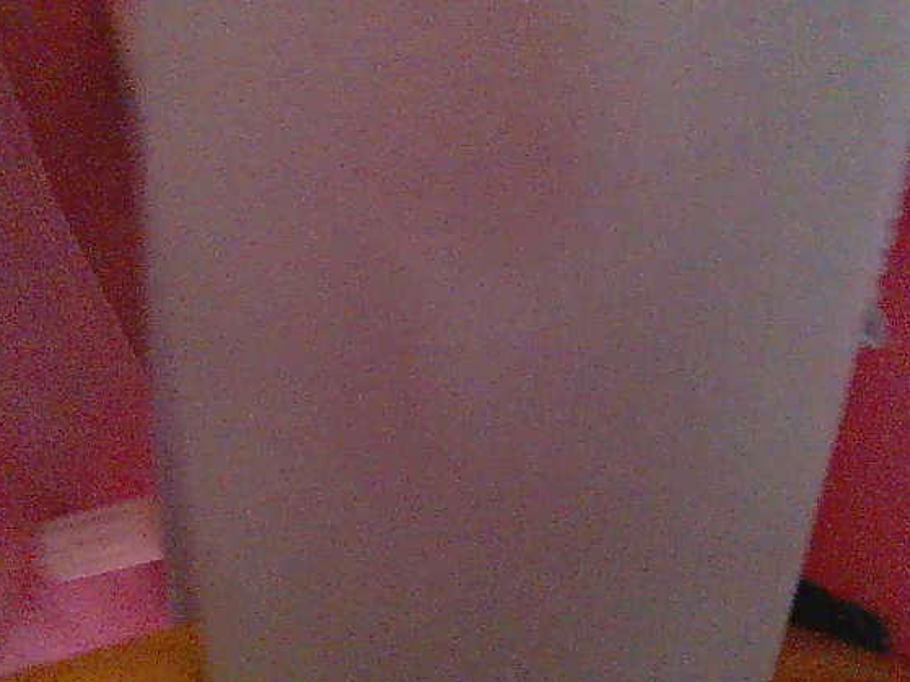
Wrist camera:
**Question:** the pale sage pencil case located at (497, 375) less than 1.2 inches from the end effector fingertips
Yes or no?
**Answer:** No

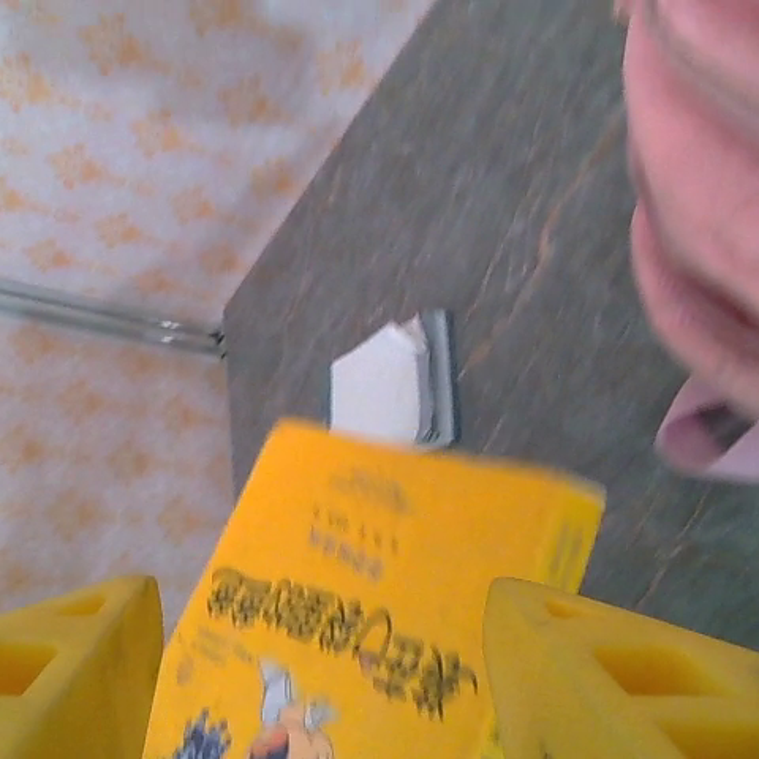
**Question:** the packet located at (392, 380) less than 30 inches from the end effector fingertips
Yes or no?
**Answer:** Yes

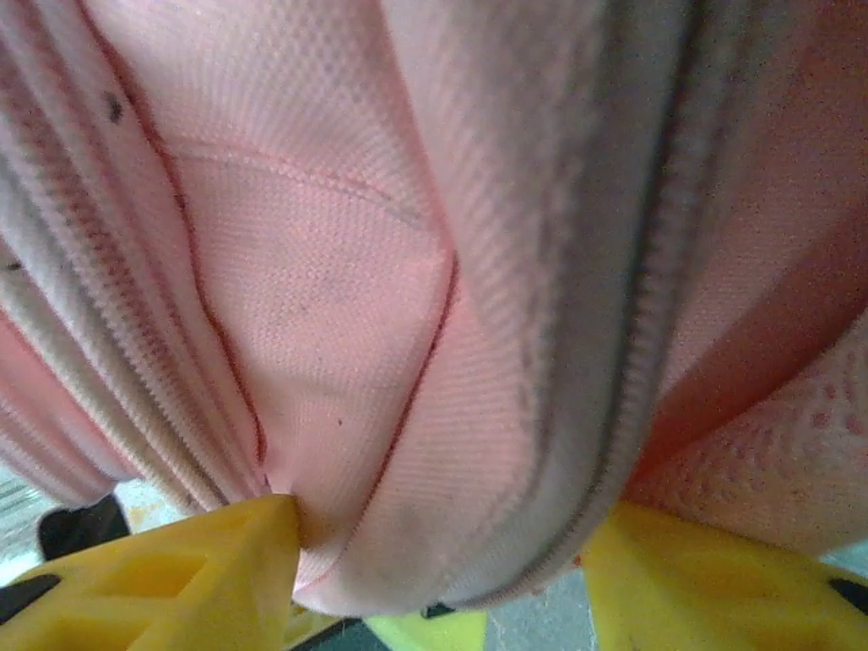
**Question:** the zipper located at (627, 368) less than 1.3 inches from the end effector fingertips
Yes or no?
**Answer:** No

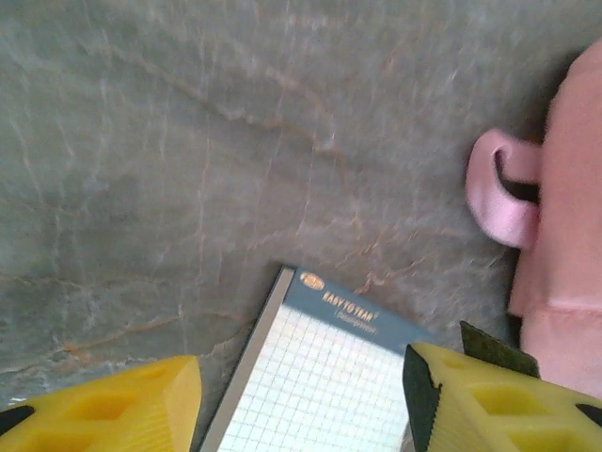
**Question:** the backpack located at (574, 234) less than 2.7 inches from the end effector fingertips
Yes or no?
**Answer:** No

